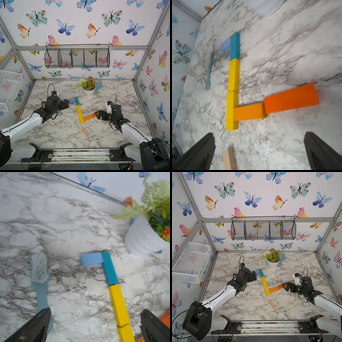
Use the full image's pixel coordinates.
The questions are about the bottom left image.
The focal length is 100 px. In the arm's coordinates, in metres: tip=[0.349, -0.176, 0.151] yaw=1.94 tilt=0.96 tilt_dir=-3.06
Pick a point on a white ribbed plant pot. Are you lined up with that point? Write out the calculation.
White ribbed plant pot: pixel (140, 241)
Spot straight below the gripper: (70, 309)
Offset right in the picture: about 0.169 m
Offset up in the picture: about 0.163 m
Picture right, in the arm's axes = (cos(yaw), sin(yaw)) = (cos(1.94), sin(1.94)) = (-0.361, 0.933)
Picture up, in the arm's axes = (-sin(yaw), cos(yaw)) = (-0.933, -0.361)
Move = offset right * picture right + offset up * picture up = 0.169 * (-0.361, 0.933) + 0.163 * (-0.933, -0.361) = (-0.213, 0.099) m
New position = tip + move = (0.349, -0.176) + (-0.213, 0.099) = (0.136, -0.077) m
Distance to move = sqrt((-0.213)^2 + 0.099^2) = 0.235 m
Lined up (within 0.02 m)? 0.235 >= 0.02, so no
